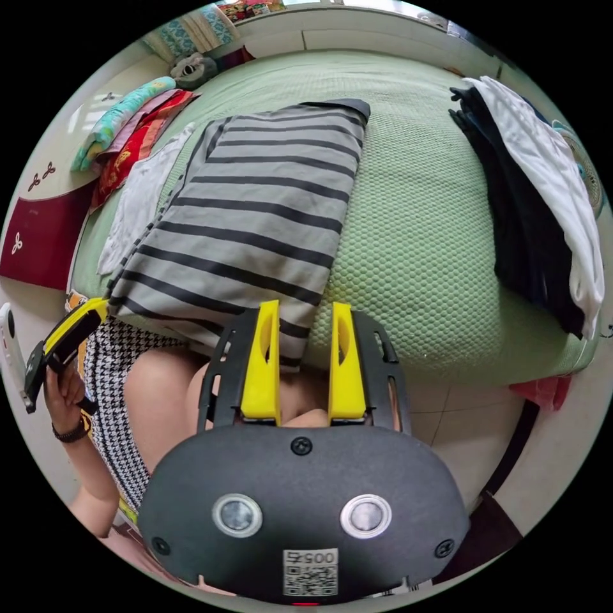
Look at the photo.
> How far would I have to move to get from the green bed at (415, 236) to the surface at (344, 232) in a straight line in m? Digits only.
0.073
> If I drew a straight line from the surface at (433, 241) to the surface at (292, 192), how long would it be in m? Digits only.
0.150
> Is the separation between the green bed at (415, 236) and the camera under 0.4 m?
yes
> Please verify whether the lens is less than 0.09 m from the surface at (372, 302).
no
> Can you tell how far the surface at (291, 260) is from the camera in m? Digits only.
0.158
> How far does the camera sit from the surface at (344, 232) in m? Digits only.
0.167
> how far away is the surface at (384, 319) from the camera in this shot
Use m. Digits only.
0.161
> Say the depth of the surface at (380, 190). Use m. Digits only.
0.164
